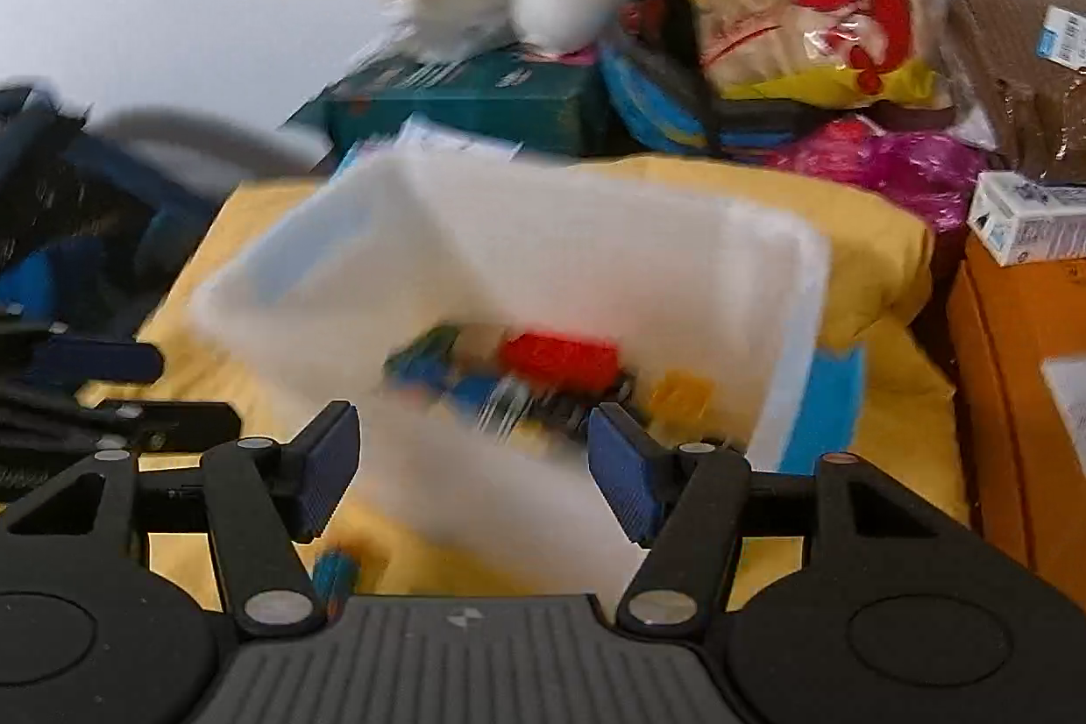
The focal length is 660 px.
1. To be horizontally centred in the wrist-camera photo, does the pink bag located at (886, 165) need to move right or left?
Left.
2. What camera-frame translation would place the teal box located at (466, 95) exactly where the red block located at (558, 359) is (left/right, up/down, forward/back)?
Right 5.9 cm, down 21.0 cm and back 19.4 cm.
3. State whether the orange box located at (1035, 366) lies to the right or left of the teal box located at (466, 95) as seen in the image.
Right.
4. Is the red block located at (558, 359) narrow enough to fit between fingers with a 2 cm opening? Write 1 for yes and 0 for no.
0
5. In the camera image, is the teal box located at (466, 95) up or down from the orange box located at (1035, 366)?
Up.
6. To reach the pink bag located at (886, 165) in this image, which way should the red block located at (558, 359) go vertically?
Up.
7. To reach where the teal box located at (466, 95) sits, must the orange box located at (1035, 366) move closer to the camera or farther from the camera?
Farther.
